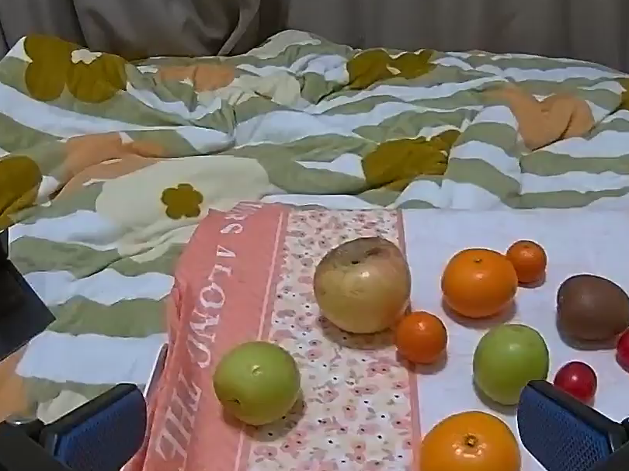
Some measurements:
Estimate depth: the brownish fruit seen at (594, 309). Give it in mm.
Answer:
I'd estimate 397 mm.
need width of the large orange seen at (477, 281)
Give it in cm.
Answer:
5.9 cm
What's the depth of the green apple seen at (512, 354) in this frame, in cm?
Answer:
Roughly 36.0 cm.
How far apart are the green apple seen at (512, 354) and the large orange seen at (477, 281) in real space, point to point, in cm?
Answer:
I get 7.7 cm.
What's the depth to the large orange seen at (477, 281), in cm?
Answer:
About 42.2 cm from the camera.
